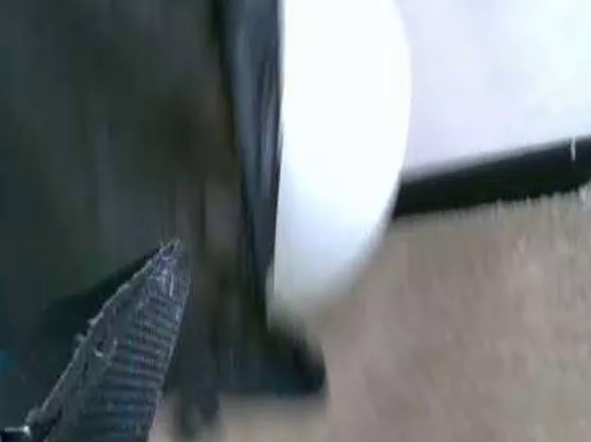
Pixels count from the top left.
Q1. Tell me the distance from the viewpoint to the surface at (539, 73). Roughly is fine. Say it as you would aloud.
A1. fifty centimetres

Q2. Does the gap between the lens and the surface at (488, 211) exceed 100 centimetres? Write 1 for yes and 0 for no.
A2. 0

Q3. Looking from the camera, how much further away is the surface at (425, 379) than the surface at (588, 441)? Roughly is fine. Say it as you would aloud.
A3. eleven centimetres

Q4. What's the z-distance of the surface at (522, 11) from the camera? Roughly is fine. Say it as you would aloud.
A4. forty-seven centimetres

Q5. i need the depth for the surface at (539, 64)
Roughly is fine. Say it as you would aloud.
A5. fifty centimetres

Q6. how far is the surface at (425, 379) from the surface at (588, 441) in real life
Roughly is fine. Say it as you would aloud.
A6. sixteen centimetres

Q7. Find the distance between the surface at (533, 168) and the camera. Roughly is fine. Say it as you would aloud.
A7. fifty-seven centimetres

